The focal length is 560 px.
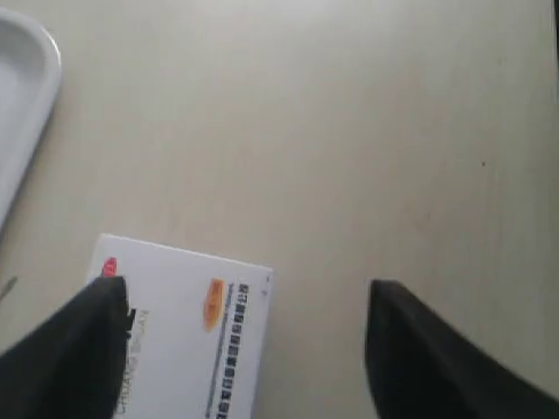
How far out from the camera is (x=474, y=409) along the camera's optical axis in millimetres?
76

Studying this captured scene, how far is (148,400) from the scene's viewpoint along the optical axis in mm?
158

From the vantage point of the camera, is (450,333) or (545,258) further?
(545,258)

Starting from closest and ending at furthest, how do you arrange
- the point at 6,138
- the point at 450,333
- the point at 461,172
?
the point at 450,333 → the point at 6,138 → the point at 461,172

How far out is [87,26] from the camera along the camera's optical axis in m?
0.24

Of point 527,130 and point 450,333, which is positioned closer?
point 450,333

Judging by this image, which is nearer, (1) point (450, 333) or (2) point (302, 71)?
(1) point (450, 333)

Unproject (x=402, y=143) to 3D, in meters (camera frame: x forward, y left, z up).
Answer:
(0.248, -0.054, 0.029)

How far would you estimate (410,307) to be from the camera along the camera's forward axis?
0.347 ft

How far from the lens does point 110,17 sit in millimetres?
243

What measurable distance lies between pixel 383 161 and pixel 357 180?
0.62 inches

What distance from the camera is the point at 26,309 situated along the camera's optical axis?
0.19 metres

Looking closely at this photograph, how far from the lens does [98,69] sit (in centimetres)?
23.3

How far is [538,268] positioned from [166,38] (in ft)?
0.60

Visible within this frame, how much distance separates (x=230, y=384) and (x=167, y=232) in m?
0.07

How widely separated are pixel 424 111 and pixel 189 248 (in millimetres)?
124

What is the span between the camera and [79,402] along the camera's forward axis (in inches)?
3.60

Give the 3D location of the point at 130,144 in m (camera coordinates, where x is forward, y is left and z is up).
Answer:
(0.224, 0.060, 0.026)

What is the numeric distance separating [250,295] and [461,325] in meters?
0.09

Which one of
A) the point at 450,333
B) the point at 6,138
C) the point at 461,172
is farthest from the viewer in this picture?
the point at 461,172

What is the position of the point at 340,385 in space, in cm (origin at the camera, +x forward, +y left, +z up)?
(20.6, -2.1, -6.2)

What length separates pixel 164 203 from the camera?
21.7 centimetres

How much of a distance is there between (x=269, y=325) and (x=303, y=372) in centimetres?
2.0
